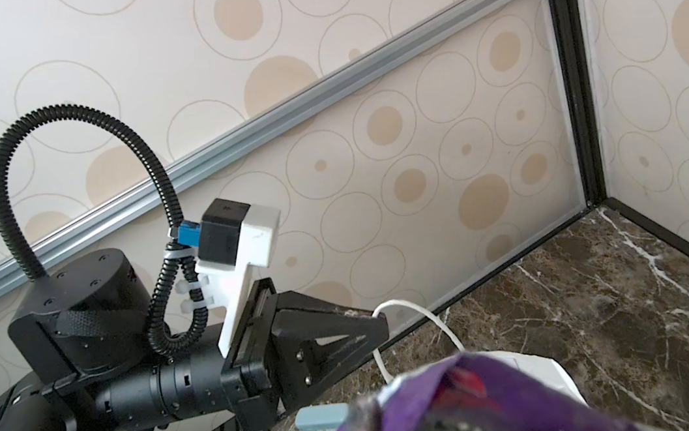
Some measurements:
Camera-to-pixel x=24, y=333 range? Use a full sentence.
Measured from the camera, pixel x=24, y=333 is 29.2 cm away.
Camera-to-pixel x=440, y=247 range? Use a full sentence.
Measured from the camera, pixel x=440, y=247 is 79.5 cm away.
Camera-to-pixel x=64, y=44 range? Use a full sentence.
Measured from the camera, pixel x=64, y=44 is 50.7 cm away.
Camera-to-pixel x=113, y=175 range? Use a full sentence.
Measured from the camera, pixel x=113, y=175 is 58.4 cm away.
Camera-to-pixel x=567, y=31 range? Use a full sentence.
Measured from the camera, pixel x=567, y=31 is 63.8 cm away.
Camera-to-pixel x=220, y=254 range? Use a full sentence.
Measured from the camera, pixel x=220, y=254 is 29.0 cm away.
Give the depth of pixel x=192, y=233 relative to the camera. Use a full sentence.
In this image, the depth of pixel x=192, y=233 is roughly 29.4 cm.
